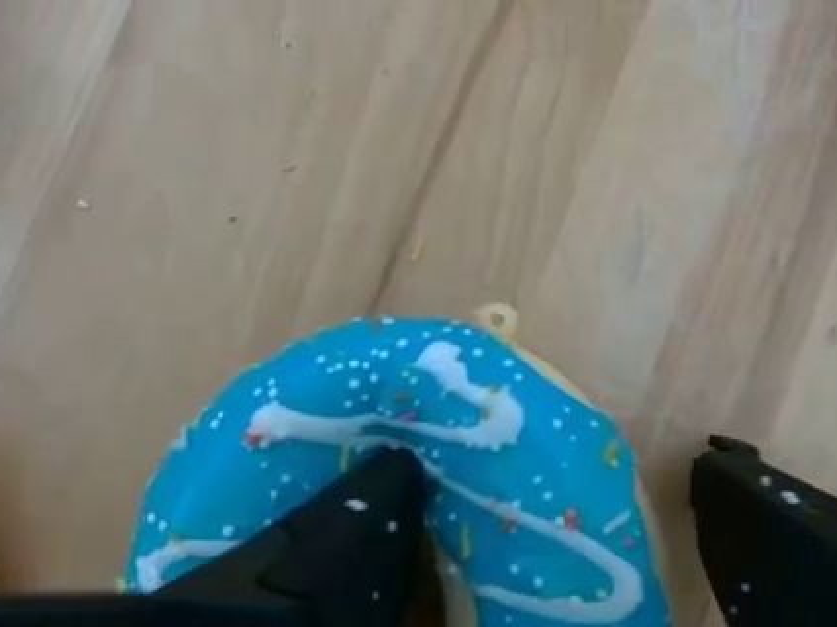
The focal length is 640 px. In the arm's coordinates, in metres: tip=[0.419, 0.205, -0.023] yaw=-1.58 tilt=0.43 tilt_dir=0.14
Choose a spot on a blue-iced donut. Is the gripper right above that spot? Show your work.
Blue-iced donut: pixel (422, 385)
Going straight down, the gripper lands at: (554, 462)
Gap right in the image ≈ -0.018 m
Gap up in the image ≈ 0.013 m
Image right, in the arm's axes = (cos(yaw), sin(yaw)) = (cos(-1.58), sin(-1.58)) = (-0.009, -1.000)
Image up, in the arm's axes = (-sin(yaw), cos(yaw)) = (1.000, -0.009)
Move = gap right · image right + gap up · image up = -0.018 · (-0.009, -1.000) + 0.013 · (1.000, -0.009) = (0.013, 0.018) m
New position = tip + move = (0.419, 0.205) + (0.013, 0.018) = (0.432, 0.223) m
Length of the move = √(0.013² + 0.018²) = 0.022 m
Lined up (within 0.02 m)? 0.022 ≥ 0.02, so no
